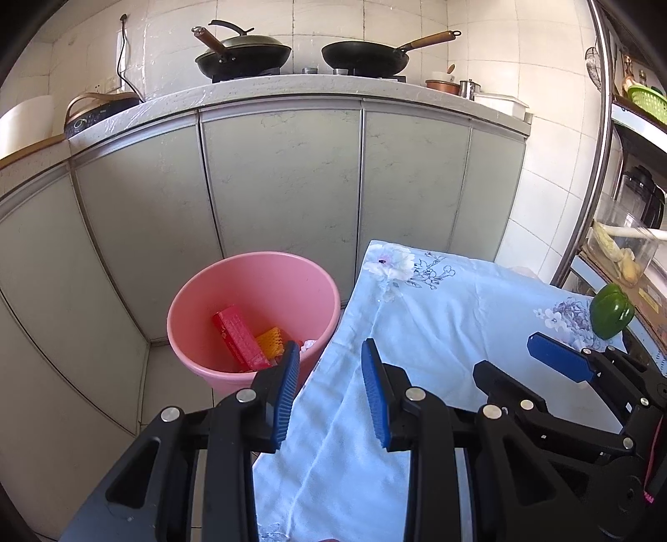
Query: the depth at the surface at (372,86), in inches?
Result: About 18.9 in.
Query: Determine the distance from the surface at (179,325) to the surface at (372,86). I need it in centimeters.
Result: The distance is about 63.2 cm.
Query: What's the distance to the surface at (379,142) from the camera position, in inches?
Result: The camera is 23.4 in from the surface at (379,142).
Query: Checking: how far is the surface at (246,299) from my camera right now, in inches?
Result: The depth is 16.1 in.
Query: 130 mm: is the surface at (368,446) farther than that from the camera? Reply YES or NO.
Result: YES
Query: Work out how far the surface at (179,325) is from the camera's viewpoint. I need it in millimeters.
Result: Roughly 281 mm from the viewpoint.
